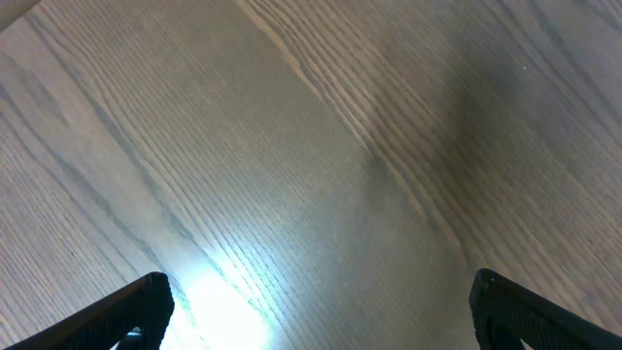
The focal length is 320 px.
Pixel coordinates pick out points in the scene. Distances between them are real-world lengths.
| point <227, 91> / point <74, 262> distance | 23.8 cm |
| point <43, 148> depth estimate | 33.3 cm |
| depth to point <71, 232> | 32.5 cm |
